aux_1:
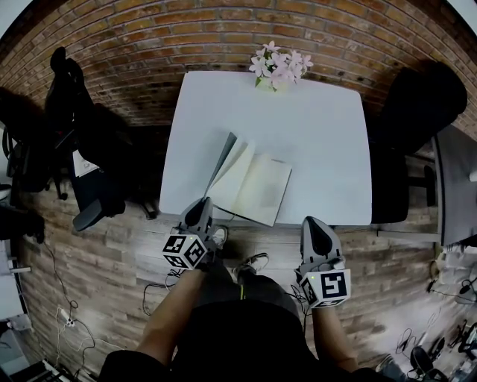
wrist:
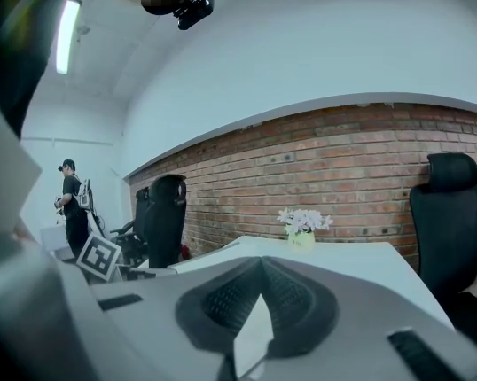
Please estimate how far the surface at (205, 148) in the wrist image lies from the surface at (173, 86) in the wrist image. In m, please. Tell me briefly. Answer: roughly 0.817 m
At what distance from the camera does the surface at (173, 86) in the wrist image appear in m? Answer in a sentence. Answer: That's 1.114 m.
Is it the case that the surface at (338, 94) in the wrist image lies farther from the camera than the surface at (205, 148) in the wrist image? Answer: nope
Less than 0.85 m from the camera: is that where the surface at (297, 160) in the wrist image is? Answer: yep
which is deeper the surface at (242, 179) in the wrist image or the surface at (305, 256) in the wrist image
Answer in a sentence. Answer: The surface at (242, 179) in the wrist image is the more distant one.
